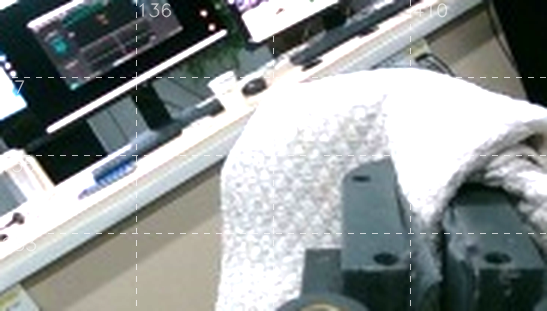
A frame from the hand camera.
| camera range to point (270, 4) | 2.1 meters. |
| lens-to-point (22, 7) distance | 1.9 meters. |
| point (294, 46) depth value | 2.2 meters. |
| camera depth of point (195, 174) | 1.6 meters. |
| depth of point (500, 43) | 1.9 meters. |
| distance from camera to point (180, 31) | 2.1 meters. |
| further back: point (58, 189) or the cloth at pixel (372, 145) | Point (58, 189). |
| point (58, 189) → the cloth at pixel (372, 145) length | 2.0 meters. |
